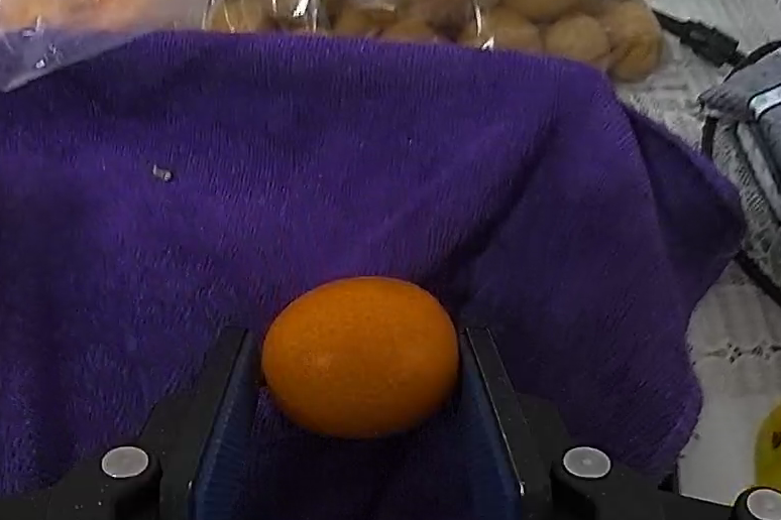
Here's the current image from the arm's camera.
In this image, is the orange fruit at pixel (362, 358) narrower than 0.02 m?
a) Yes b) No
b)
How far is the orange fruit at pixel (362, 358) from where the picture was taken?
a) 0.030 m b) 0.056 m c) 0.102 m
c)
